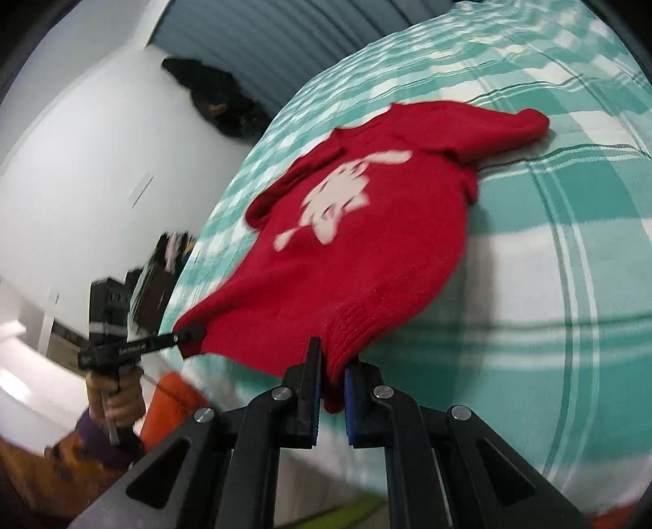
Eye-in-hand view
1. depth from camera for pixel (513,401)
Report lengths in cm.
10.9 cm
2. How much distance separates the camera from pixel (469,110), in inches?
9.6 in
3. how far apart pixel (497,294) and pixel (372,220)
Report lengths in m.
0.125 m
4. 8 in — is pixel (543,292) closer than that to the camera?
yes
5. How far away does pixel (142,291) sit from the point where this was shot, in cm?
126.9 cm
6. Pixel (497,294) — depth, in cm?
14.7 cm
